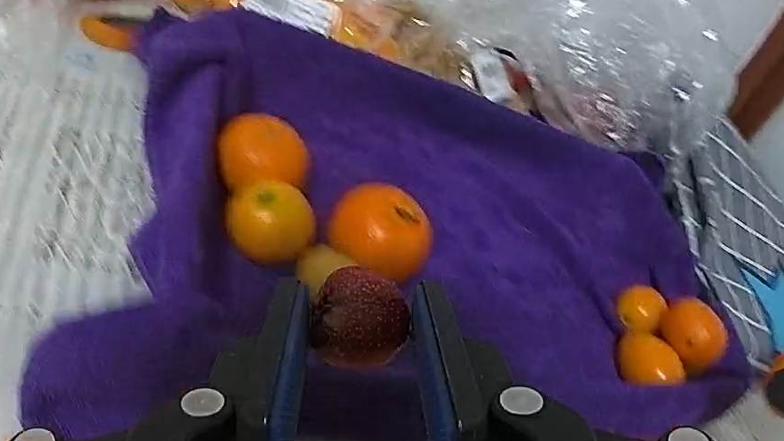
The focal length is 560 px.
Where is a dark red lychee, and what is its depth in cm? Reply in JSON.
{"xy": [361, 316], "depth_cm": 11.4}
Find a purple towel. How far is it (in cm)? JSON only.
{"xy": [486, 178], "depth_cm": 34.0}
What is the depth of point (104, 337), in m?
0.133
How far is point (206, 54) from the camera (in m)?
0.239
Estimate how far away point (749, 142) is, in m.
0.652
